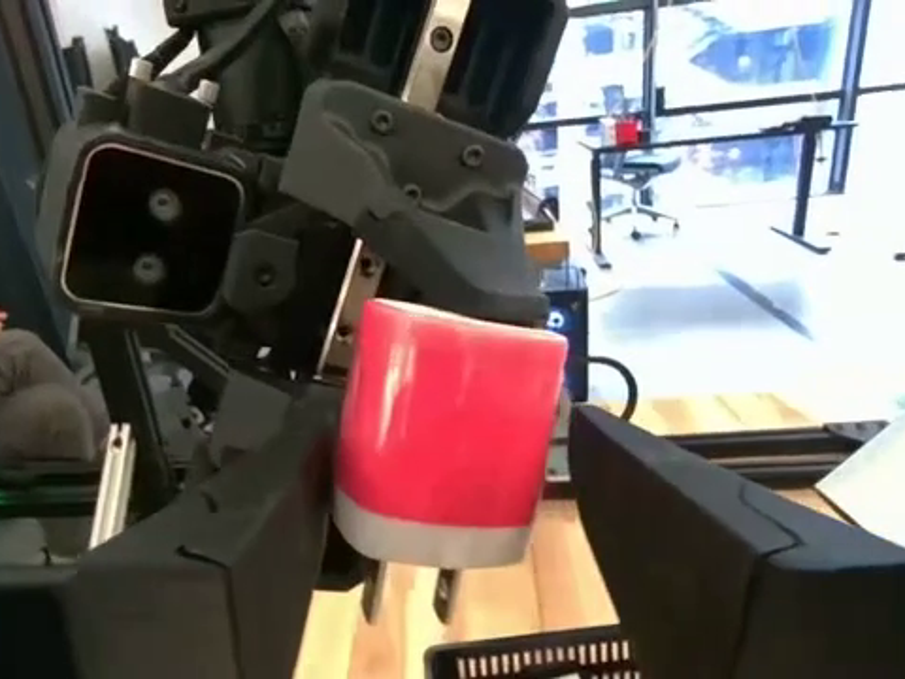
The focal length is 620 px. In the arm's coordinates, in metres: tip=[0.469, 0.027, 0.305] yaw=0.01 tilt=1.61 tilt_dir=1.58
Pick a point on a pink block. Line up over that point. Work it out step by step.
Pink block: pixel (457, 378)
Where the gripper would land: (465, 438)
Offset right in the image ≈ 0.000 m
Offset up in the image ≈ -0.022 m, ignoring height (the point only appears above the landing spot because of the viewpoint)
Image right, in the arm's axes = (cos(yaw), sin(yaw)) = (cos(0.01), sin(0.01)) = (1.000, 0.010)
Image up, in the arm's axes = (-sin(yaw), cos(yaw)) = (-0.010, 1.000)
Move = offset right × image right + offset up × image up = 0.000 × (1.000, 0.010) + (-0.022) × (-0.010, 1.000) = (0.000, -0.022) m
Goal = tip + move = (0.469, 0.027) + (0.000, -0.022) = (0.469, 0.005) m
Distance to move = √(0.000² + (-0.022)²) = 0.022 m
Lined up before the move (within 0.02 m)? 0.022 ≥ 0.02, so no
